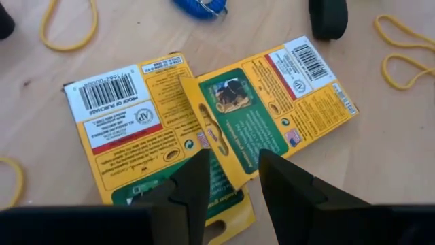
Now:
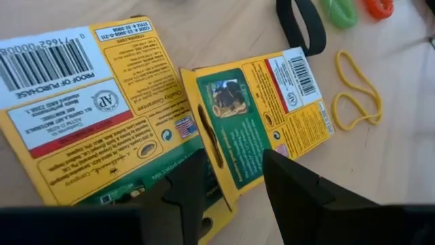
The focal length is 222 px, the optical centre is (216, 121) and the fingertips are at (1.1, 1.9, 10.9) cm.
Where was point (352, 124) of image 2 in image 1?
[410, 82]
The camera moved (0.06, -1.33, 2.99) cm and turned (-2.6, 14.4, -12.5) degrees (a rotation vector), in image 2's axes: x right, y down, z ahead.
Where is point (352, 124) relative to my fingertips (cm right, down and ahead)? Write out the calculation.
Match in image 1: (410, 82)
Lens distortion: small
Without the rotation = (410, 82) rotated by (2.6, -14.4, 12.5) degrees = (333, 110)
Shift in x = 333 - 352 = -19 px
Pixels from centre = 333 - 216 = 117 px
Depth = (focal length × move right - pixels from centre × move ahead) / shift = (222 × 0.06 - 117 × 2.99) / (-19) = (13.32 - 349.83) / (-19) = -336.51 / (-19) = 17.7 cm
Right of the camera ≈ 11.0 cm
Down from the camera ≈ 0.3 cm
From the fingertips = (right, down, depth) - fingertips = (11.0, 0.3, 17.7) - (1.1, 1.9, 10.9) = (9.9, -1.6, 6.8) cm
Is that point where the fingertips would close? no
